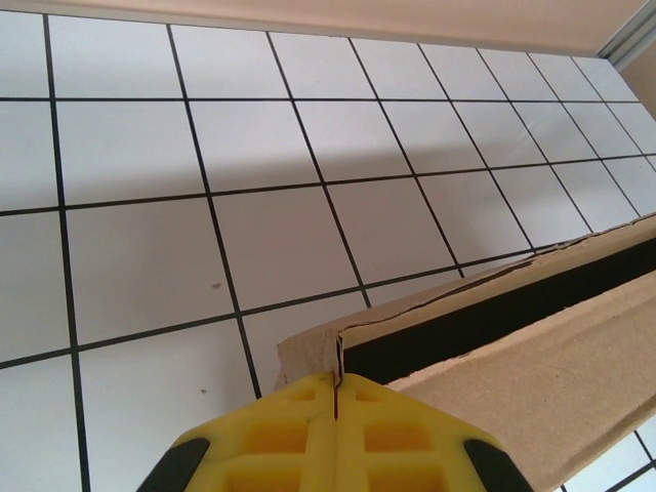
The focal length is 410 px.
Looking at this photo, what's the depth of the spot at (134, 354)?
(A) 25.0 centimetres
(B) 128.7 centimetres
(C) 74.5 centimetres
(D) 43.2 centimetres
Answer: (A)
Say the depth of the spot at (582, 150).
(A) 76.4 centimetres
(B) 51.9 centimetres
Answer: (B)
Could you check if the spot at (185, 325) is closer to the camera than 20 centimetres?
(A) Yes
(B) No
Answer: (B)
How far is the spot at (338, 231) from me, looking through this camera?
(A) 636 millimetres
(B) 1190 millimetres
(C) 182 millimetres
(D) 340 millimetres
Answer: (D)
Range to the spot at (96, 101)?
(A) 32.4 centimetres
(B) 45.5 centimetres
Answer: (A)
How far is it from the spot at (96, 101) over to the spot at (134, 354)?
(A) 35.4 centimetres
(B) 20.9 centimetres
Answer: (B)
